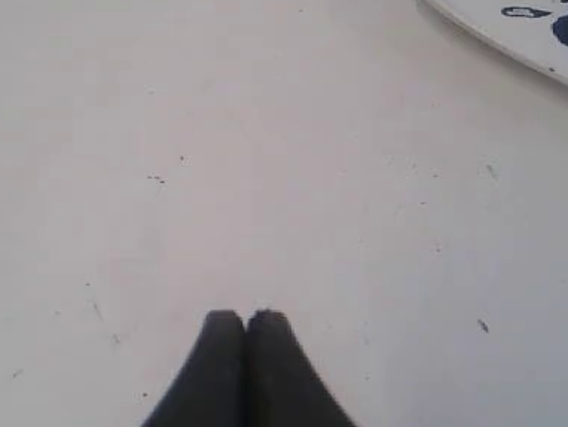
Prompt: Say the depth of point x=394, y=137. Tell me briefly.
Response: The camera is 33 cm from point x=394, y=137.

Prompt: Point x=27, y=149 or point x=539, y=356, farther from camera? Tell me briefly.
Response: Point x=27, y=149 is the more distant one.

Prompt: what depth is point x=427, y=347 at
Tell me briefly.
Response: 25 cm or so.

